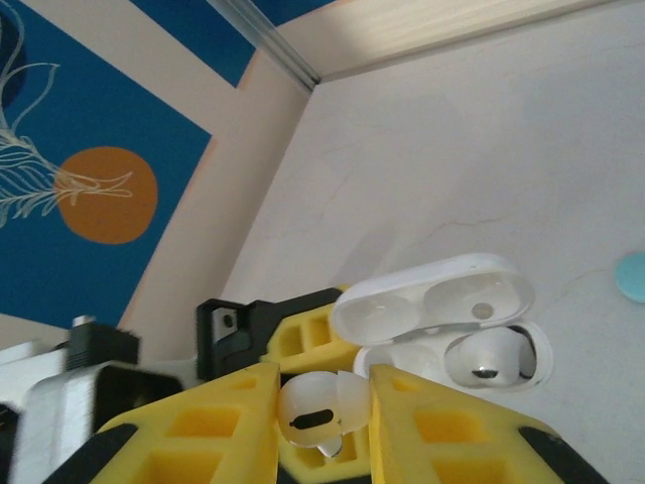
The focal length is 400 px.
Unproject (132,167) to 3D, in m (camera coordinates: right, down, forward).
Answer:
(-0.318, -0.124, 0.670)

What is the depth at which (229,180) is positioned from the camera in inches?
31.32

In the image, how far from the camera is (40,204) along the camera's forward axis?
23.16 inches

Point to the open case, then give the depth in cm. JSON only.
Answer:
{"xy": [443, 323], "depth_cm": 11.3}

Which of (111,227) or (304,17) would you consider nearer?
(111,227)

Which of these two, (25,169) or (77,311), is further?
(77,311)

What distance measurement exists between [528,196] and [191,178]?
56.7 centimetres

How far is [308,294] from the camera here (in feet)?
0.499

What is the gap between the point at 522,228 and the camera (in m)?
0.423

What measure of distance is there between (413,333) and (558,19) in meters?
0.578

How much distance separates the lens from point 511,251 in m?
0.421

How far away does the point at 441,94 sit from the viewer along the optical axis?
59.0 cm

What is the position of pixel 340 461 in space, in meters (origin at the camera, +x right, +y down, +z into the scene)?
(0.007, 0.070, 0.124)

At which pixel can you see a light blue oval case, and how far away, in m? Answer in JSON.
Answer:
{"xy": [633, 275], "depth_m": 0.321}

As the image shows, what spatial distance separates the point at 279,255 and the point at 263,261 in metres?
0.040

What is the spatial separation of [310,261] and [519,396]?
0.347m

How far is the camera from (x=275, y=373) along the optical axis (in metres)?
0.084

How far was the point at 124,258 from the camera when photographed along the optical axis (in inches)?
26.67

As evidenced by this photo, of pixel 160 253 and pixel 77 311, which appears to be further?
pixel 160 253
